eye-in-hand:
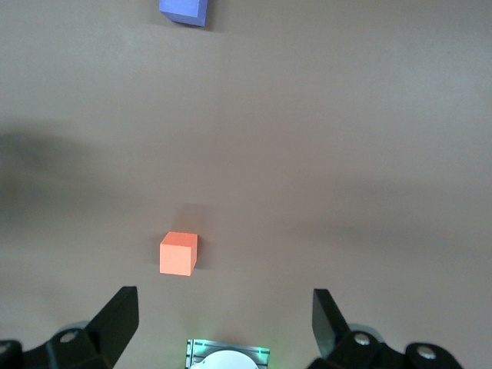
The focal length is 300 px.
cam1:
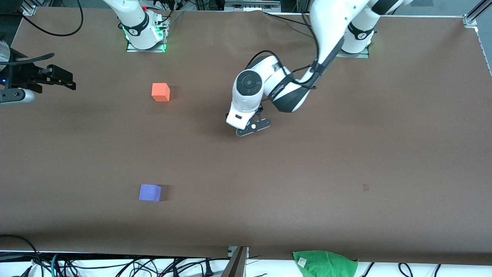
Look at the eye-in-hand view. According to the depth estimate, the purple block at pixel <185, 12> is 445 millimetres from the camera.
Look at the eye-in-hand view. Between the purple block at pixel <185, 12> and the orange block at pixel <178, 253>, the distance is 411 millimetres.
